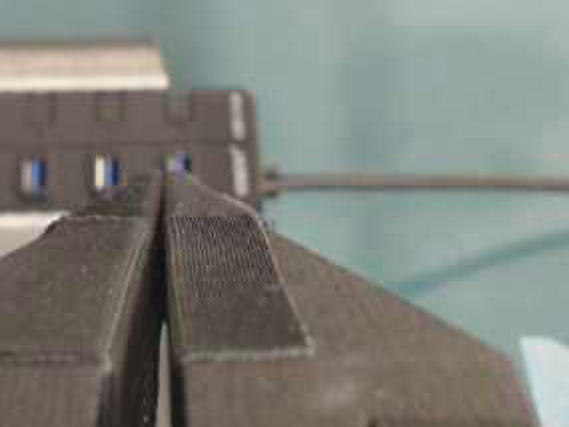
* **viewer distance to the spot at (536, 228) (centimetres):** 42.3
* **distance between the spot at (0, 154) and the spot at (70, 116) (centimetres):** 2.3
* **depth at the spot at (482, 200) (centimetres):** 42.7
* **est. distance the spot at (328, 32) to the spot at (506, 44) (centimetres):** 6.5
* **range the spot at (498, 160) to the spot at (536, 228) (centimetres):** 2.9
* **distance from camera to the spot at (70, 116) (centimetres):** 36.7
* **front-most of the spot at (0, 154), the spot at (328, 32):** spot at (0, 154)
